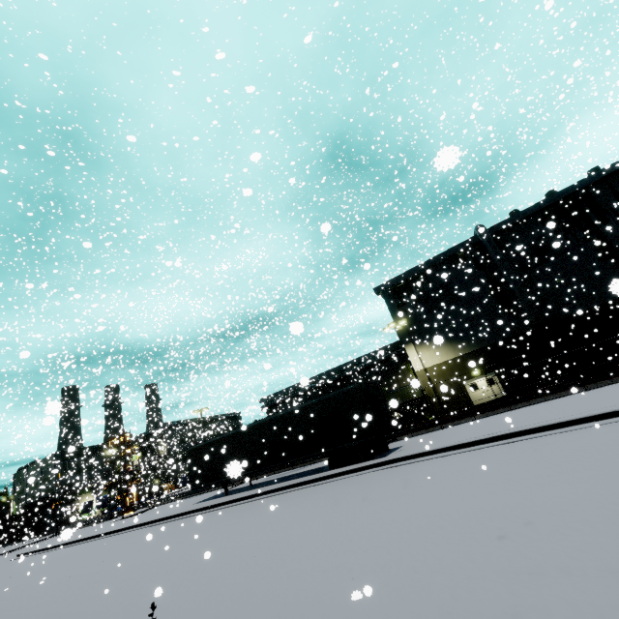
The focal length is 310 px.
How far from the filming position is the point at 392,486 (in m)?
9.72

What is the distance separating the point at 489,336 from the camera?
3091 centimetres

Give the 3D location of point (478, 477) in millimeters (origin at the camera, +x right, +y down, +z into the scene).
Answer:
(4265, 4240, 7820)

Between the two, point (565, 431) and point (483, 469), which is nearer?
point (483, 469)

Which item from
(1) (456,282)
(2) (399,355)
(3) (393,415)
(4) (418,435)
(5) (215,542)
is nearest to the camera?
(5) (215,542)

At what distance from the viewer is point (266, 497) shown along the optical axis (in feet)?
52.0

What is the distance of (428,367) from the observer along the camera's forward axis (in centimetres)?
3350

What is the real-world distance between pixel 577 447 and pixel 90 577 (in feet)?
50.8

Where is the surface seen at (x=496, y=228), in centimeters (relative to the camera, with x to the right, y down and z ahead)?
(1893, -817, 3131)

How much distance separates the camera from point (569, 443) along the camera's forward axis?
821cm

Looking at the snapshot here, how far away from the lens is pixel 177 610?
18.5 feet

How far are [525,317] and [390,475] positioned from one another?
2575cm

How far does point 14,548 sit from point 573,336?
66.5 meters

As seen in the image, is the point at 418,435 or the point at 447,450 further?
the point at 418,435

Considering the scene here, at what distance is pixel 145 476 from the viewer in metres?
66.2

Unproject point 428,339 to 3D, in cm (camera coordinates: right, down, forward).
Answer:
(1311, 334, 3397)

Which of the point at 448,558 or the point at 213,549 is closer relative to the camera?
the point at 448,558

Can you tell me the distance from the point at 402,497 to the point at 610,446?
4862mm

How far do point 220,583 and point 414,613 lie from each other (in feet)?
15.2

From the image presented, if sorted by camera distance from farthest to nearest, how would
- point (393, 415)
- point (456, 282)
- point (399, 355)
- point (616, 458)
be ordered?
point (399, 355)
point (456, 282)
point (393, 415)
point (616, 458)

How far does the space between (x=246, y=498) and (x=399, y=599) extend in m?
15.3

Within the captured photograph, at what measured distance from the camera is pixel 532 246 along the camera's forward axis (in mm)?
30359

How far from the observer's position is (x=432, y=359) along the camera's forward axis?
33.4 metres
